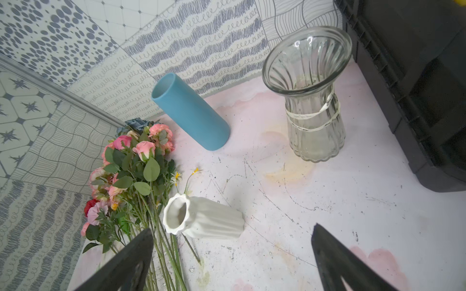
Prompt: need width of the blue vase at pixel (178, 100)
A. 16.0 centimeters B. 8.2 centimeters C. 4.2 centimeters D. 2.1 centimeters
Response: B. 8.2 centimeters

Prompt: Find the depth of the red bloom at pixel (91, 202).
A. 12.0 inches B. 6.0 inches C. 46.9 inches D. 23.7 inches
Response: D. 23.7 inches

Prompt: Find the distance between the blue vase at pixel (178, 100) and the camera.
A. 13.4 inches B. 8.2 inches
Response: A. 13.4 inches

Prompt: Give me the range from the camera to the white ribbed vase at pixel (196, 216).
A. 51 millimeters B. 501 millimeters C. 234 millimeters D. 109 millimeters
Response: C. 234 millimeters

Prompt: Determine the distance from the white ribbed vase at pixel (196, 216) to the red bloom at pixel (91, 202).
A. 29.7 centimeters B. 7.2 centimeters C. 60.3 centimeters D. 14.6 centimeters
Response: C. 60.3 centimeters

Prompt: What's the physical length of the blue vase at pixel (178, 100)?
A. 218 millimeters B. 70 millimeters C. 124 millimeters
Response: A. 218 millimeters

